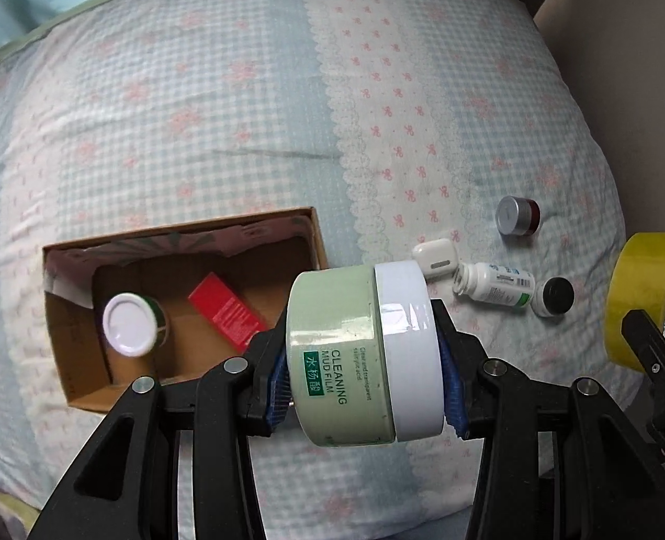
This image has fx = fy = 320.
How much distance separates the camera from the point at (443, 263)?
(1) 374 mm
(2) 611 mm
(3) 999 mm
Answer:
1
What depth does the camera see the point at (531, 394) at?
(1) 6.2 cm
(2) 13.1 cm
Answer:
1
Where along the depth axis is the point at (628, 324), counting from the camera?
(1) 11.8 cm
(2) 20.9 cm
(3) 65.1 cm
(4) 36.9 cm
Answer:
1
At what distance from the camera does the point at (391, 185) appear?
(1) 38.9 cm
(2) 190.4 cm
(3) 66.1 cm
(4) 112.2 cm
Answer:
1
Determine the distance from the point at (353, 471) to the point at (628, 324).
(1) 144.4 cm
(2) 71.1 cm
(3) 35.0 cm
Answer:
3
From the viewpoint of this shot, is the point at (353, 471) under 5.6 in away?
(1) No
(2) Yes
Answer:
1
